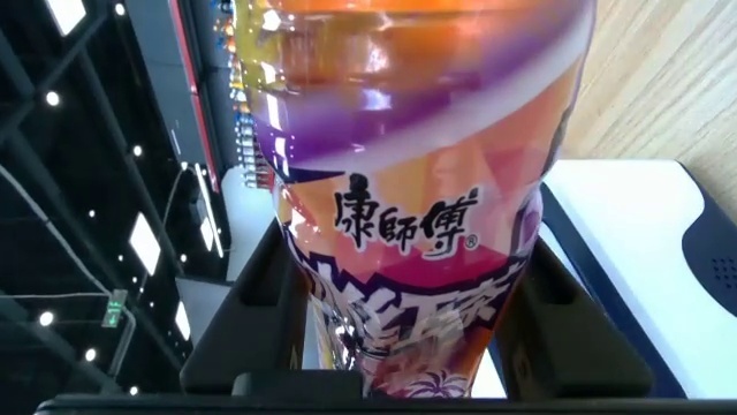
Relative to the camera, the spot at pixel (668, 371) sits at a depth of 99 mm.
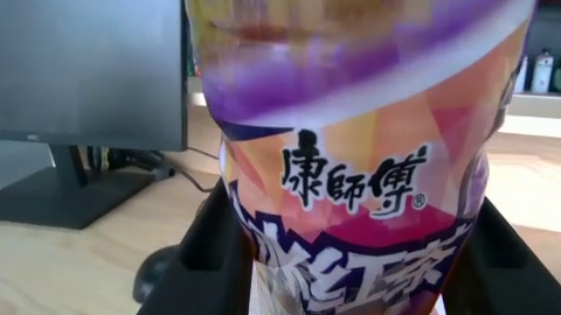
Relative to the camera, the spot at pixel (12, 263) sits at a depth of 498 mm.
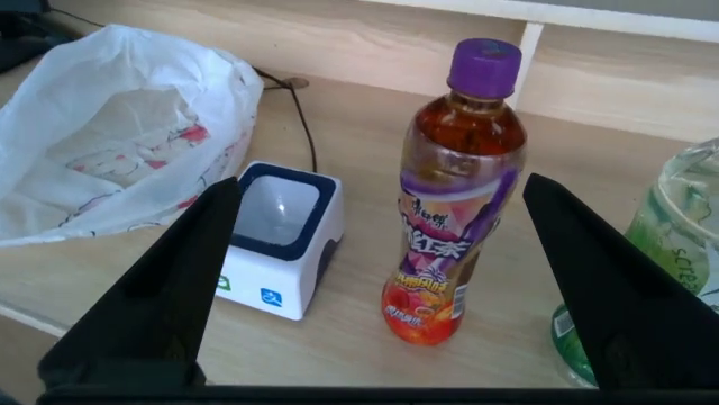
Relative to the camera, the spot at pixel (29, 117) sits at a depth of 418 mm.
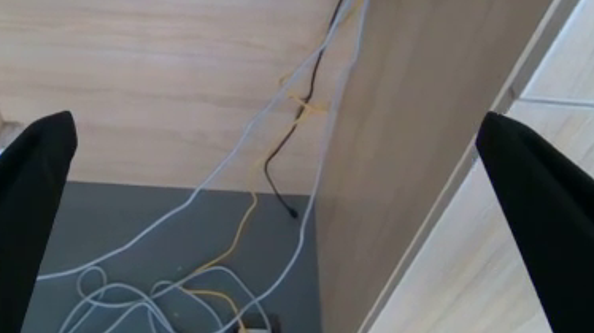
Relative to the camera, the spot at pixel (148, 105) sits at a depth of 1126 mm.
